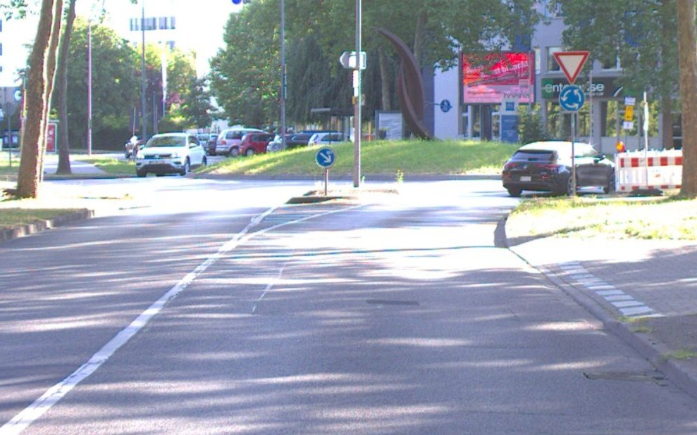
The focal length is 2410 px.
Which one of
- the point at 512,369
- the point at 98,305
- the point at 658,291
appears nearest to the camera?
the point at 512,369

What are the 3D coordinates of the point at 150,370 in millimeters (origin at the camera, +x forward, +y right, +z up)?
(15263, -1246, -958)

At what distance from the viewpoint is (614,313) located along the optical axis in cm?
2101

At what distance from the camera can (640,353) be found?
57.1ft

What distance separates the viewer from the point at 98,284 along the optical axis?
23861mm

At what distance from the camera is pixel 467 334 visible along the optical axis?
18.6 metres

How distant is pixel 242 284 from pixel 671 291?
4.19 meters

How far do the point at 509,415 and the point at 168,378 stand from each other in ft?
8.10

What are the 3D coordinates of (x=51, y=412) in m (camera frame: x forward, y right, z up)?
(12.85, -1.58, -1.03)

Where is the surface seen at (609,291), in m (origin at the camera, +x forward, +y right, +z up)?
(23.54, 2.55, -0.72)

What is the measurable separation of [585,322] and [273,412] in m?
7.28

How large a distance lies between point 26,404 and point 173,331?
4.81 m

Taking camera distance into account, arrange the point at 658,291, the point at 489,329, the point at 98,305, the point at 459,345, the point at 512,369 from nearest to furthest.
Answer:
1. the point at 512,369
2. the point at 459,345
3. the point at 489,329
4. the point at 98,305
5. the point at 658,291

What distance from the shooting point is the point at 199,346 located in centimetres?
1717

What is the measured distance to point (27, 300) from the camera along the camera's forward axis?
21845mm

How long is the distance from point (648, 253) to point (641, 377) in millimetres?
13667

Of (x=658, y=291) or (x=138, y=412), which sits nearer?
(x=138, y=412)

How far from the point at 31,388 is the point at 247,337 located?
3906 millimetres

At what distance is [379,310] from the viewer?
20929 millimetres

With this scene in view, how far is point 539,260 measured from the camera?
28726mm

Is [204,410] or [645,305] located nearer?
[204,410]

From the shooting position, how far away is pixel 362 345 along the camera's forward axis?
1752cm
